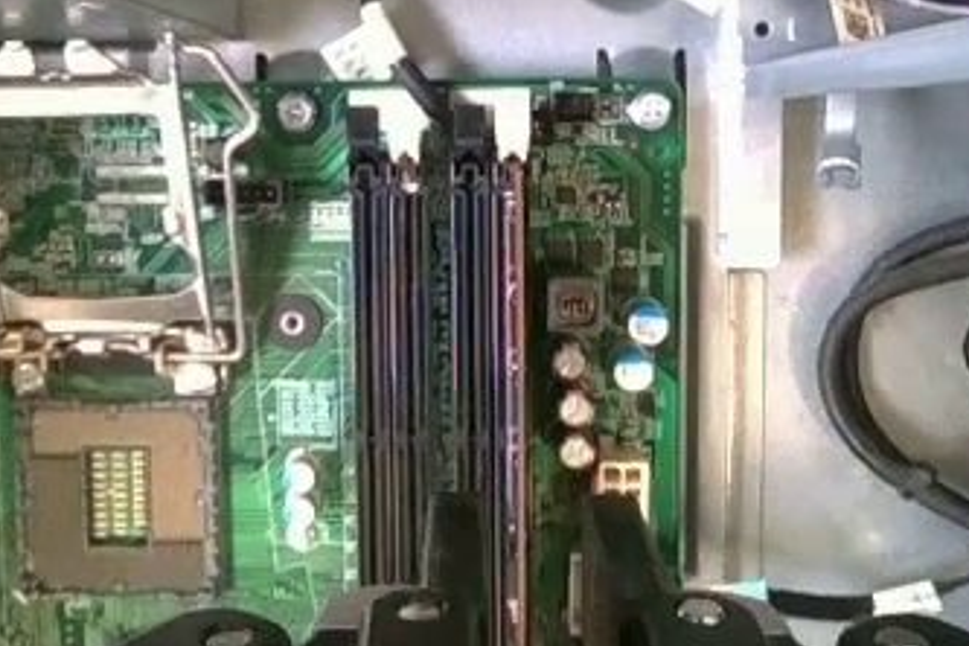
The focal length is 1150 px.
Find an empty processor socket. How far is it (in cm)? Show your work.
Pixel: (120, 478)
Opposite edges: (30, 497), (213, 497)
Size in the image = 213 - 30 = 183 px
Physical size ≈ 3.9 cm
Depth = focal length × physical size / size in the image = 1150 × 3.9 / 183 = 24.5 cm
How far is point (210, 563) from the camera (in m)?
0.240
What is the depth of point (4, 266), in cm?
23.7
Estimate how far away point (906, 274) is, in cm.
24.0
